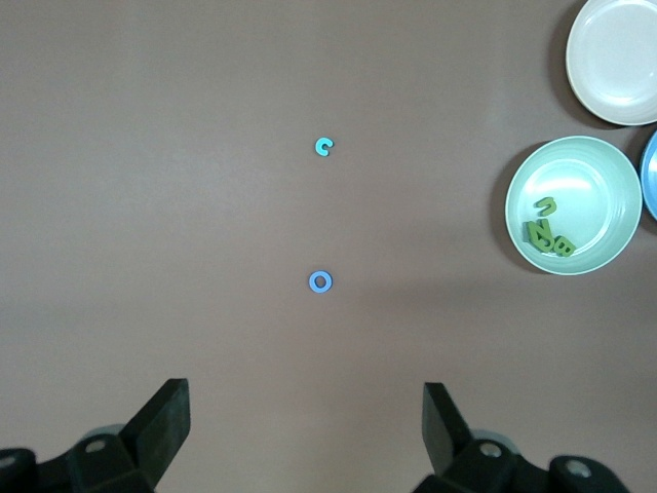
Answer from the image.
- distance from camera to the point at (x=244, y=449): 25 inches
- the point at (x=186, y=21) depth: 22 inches
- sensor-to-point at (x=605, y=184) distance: 23 inches
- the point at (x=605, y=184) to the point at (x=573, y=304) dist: 7 inches
